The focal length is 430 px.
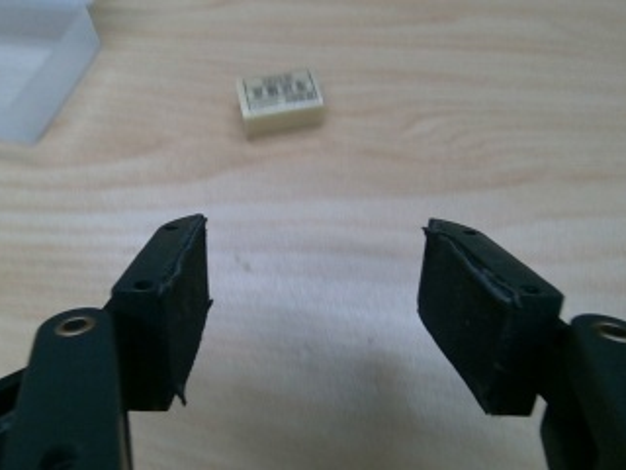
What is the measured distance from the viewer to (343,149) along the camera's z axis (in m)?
0.17

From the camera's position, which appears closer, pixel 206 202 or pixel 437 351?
pixel 437 351

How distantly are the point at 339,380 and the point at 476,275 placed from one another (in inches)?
2.36

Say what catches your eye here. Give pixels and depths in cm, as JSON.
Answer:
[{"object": "block", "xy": [280, 98], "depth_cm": 16.8}]

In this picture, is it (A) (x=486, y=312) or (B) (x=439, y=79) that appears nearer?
(A) (x=486, y=312)

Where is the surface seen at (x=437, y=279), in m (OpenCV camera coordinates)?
(0.027, 0.010, 0.095)

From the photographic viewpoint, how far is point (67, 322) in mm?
64

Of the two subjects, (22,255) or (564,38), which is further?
(564,38)

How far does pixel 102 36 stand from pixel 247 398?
19.3 cm

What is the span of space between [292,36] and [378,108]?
6.3cm

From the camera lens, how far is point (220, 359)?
0.13 meters

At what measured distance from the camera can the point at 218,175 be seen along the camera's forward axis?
0.16 metres

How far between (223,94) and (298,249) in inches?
3.33

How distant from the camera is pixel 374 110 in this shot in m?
0.18

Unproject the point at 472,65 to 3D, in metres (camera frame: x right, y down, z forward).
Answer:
(0.071, -0.076, 0.195)

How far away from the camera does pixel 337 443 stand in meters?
0.12

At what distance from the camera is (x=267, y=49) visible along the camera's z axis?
0.20 meters

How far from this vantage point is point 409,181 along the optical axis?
0.16 m
